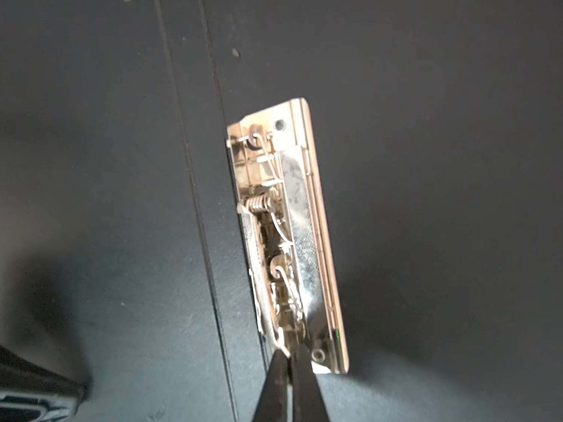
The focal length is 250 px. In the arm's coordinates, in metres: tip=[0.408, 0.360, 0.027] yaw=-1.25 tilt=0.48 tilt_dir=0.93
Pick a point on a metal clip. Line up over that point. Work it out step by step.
Metal clip: pixel (293, 232)
Going straight down, the gripper lands at: (290, 345)
Offset right in the image ≈ 0.002 m
Offset up in the image ≈ 0.046 m
Image right, in the arm's axes = (cos(yaw), sin(yaw)) = (cos(-1.25), sin(-1.25)) = (0.315, -0.949)
Image up, in the arm's axes = (-sin(yaw), cos(yaw)) = (0.949, 0.315)
Move = offset right × image right + offset up × image up = 0.002 × (0.315, -0.949) + 0.046 × (0.949, 0.315) = (0.044, 0.013) m
Goal = tip + move = (0.408, 0.360) + (0.044, 0.013) = (0.452, 0.373) m
Distance to move = √(0.044² + 0.013²) = 0.046 m
Lined up before the move (within 0.02 m)? 0.046 ≥ 0.02, so no
